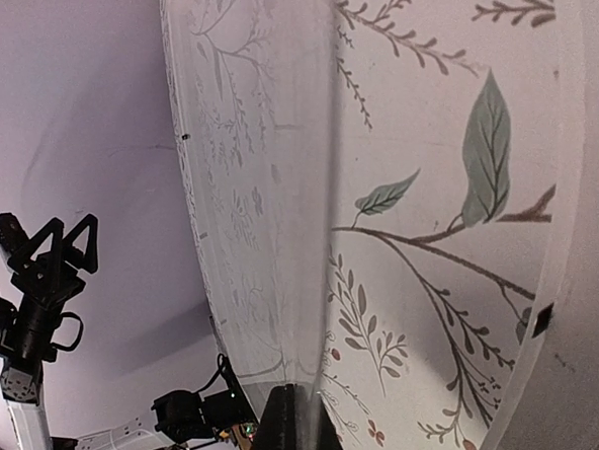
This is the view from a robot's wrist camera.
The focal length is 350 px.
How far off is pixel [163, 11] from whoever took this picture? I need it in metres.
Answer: 0.384 m.
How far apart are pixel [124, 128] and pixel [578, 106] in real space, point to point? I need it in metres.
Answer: 0.618 m.
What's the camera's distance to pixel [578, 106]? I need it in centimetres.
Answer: 3.6 cm.
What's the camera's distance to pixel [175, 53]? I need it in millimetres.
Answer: 335 mm.
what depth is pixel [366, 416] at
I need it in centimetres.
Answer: 12.6 cm.
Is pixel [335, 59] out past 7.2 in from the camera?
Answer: No.
